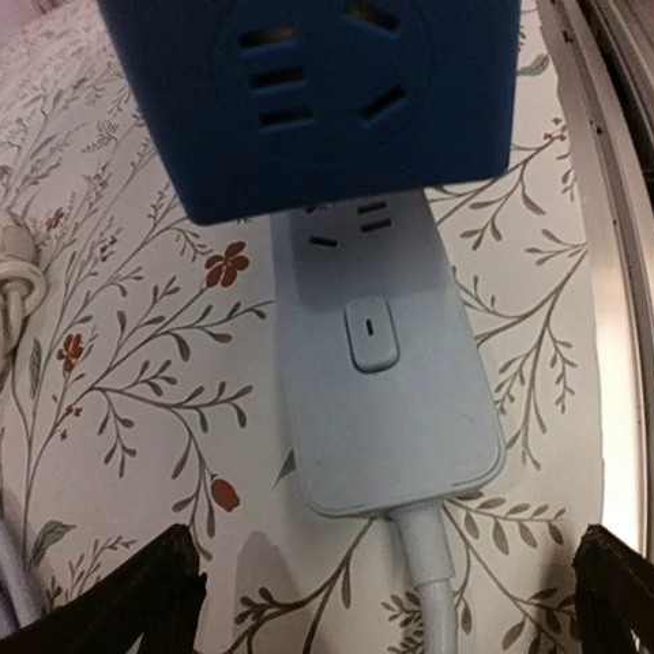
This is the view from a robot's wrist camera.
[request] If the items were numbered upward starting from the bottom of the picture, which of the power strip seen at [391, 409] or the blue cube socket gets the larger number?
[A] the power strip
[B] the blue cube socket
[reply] B
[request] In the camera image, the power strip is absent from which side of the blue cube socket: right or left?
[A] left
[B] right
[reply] A
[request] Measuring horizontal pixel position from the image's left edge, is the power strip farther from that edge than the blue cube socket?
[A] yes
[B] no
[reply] A
